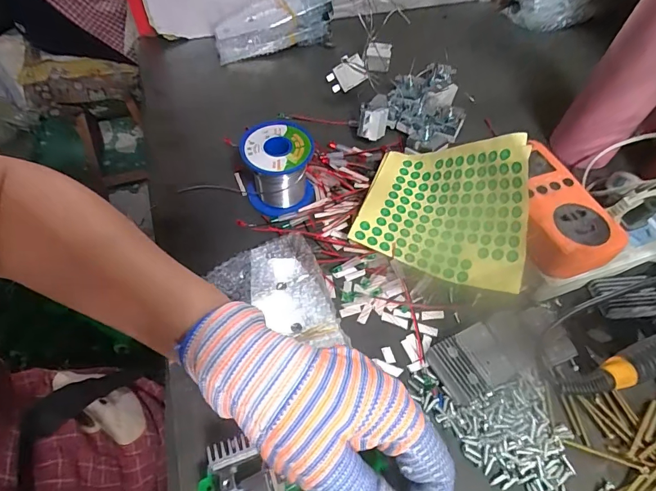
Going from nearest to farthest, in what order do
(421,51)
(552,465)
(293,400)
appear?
(293,400), (552,465), (421,51)

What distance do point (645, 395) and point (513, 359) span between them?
103mm

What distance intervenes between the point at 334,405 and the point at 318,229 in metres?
0.229

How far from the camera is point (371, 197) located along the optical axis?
387 mm

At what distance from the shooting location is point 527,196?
32.5cm

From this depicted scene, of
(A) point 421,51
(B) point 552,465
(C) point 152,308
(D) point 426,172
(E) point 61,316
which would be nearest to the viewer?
(C) point 152,308

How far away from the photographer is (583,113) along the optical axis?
1.373ft

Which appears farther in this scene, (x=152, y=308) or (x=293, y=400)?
(x=152, y=308)

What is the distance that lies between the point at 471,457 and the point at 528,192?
8.10 inches

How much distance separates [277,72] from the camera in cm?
55.0

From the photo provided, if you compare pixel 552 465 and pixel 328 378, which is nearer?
pixel 328 378

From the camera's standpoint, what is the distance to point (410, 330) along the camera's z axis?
1.084ft

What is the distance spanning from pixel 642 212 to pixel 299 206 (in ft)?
1.007

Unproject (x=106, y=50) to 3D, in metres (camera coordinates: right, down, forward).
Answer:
(-0.549, -0.485, 0.999)

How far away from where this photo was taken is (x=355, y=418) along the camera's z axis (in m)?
0.176

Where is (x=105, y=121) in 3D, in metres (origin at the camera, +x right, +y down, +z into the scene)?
(-0.904, -0.504, 1.635)

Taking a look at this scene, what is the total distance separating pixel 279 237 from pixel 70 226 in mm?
168

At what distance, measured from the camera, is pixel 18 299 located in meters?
0.798

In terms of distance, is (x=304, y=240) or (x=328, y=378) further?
(x=304, y=240)

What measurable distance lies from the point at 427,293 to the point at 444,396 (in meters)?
0.085

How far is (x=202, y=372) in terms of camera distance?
7.21 inches

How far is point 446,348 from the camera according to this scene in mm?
311

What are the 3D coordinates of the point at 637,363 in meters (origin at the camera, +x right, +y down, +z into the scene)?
(0.172, 0.066, 0.224)
